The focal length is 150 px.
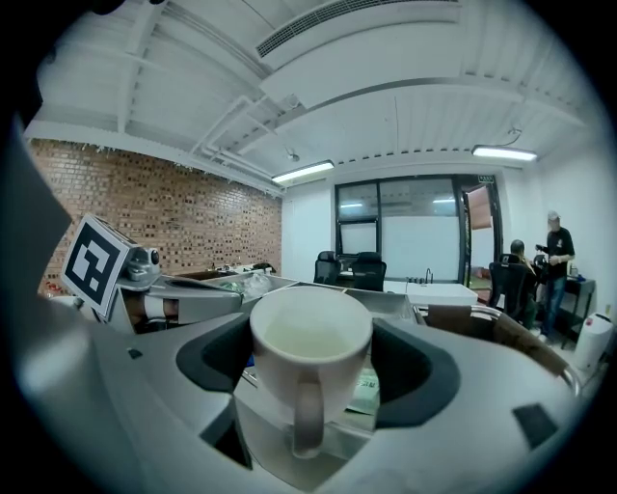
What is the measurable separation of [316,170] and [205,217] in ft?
6.51

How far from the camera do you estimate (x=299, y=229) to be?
3.37 metres

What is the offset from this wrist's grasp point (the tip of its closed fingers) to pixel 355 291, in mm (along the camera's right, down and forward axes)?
(168, 118, 383)

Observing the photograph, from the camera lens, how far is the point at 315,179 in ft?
10.02

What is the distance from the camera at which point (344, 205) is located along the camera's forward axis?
3169 millimetres

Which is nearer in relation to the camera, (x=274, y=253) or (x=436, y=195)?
(x=436, y=195)

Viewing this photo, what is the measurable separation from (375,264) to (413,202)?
5.287 ft

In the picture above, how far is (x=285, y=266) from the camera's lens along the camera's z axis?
3.56 meters

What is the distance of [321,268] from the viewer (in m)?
2.29

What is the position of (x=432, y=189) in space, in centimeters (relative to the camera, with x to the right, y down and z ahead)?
(237.1, -105.5, 221.7)

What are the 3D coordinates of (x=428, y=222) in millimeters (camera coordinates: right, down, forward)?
(2245, -408, 2283)

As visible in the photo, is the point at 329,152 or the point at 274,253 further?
the point at 274,253

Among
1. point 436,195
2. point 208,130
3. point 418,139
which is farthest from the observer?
point 436,195

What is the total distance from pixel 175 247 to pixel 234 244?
1.03 metres

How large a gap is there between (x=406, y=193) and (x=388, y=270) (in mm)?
1595

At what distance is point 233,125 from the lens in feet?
5.05

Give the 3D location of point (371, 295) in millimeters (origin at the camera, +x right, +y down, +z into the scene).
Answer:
(212, 179, 462)

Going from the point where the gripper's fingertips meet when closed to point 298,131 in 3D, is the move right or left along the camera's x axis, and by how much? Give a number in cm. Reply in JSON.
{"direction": "left", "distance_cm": 16.8}

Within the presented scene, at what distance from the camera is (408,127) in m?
1.47

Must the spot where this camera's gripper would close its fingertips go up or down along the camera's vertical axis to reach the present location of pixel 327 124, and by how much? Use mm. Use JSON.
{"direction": "up", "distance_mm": 1702}

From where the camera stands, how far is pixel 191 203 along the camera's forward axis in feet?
6.05

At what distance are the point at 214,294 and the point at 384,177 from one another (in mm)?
3240

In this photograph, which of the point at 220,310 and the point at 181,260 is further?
the point at 181,260

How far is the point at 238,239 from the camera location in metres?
2.62

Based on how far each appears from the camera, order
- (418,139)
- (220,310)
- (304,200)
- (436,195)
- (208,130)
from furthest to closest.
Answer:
(304,200) → (436,195) → (418,139) → (208,130) → (220,310)

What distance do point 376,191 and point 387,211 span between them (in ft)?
1.60

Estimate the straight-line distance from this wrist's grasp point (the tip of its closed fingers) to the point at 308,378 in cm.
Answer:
4.8
